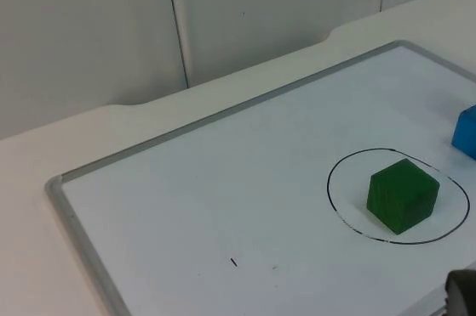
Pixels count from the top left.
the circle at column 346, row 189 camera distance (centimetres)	58.2
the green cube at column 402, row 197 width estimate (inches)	2.8
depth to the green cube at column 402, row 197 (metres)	0.498
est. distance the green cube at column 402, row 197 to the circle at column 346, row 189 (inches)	3.7
